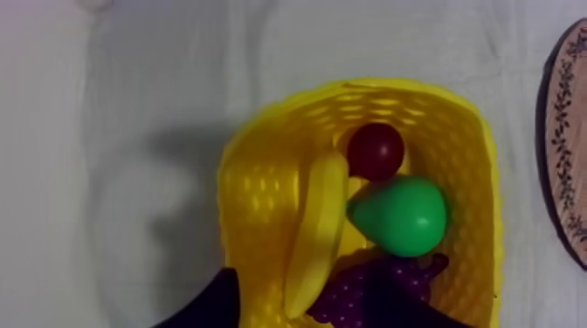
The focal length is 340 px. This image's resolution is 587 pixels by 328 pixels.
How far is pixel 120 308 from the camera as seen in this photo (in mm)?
381

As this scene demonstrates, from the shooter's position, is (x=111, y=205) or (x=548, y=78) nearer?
(x=548, y=78)

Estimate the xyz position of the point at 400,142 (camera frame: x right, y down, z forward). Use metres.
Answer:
(0.092, -0.021, 0.282)

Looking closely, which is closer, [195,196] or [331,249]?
[331,249]

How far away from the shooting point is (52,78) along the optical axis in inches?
13.59

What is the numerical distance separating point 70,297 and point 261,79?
34.6 centimetres

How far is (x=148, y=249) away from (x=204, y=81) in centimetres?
21.0

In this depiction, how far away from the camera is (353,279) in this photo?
28.2cm

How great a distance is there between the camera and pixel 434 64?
11.79 inches

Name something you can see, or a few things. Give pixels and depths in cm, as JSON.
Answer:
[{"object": "small red fruit", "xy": [375, 150], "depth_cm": 27.8}, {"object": "yellow basket", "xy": [253, 201], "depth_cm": 26.3}, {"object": "pear", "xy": [403, 215], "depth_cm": 25.5}, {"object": "banana", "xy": [316, 232], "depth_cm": 26.6}]

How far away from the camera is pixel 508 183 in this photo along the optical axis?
28.6cm

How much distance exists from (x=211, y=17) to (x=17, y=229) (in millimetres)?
329

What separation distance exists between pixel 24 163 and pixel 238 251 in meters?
0.28

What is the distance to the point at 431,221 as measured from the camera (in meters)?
0.25

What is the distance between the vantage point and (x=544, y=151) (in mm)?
273

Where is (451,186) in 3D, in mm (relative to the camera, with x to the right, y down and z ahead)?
(130, 16, 257)

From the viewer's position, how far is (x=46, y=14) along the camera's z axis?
1.077 ft
